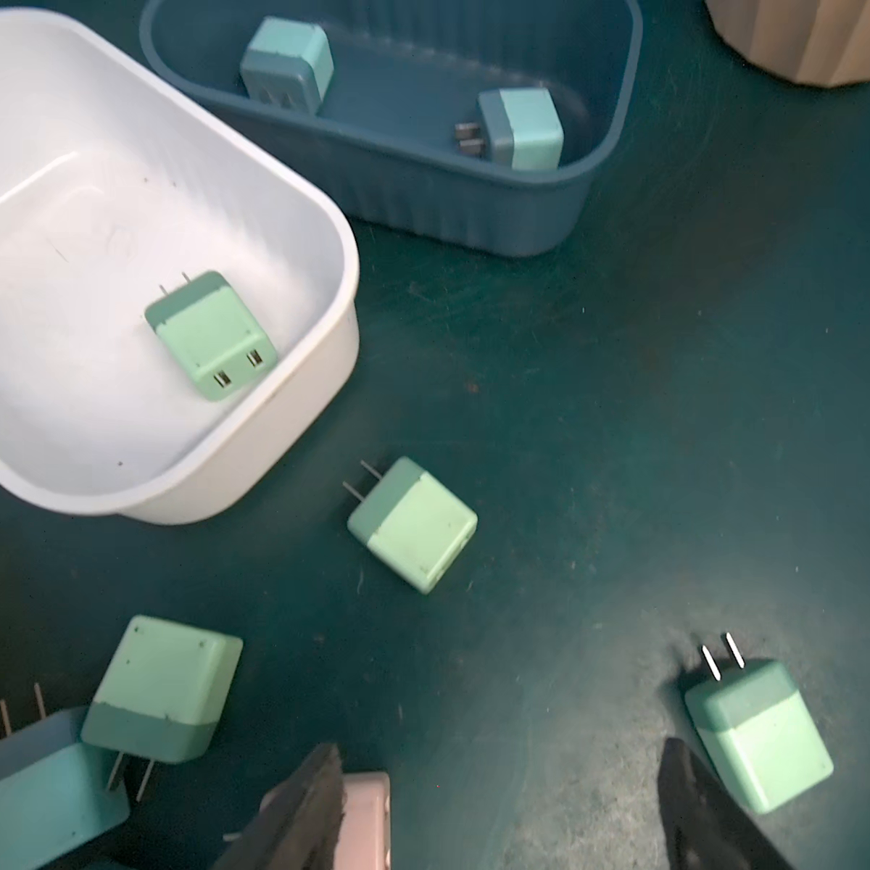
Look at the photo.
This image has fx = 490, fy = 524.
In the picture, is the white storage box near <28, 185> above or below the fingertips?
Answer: In the picture, the white storage box near <28, 185> is above the fingertips.
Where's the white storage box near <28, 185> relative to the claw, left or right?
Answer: Confirmed: left.
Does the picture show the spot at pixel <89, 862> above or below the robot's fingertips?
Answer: The spot at pixel <89, 862> appears below the robot's fingertips in the picture.
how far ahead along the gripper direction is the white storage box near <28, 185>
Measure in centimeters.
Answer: About 24.5 centimeters.
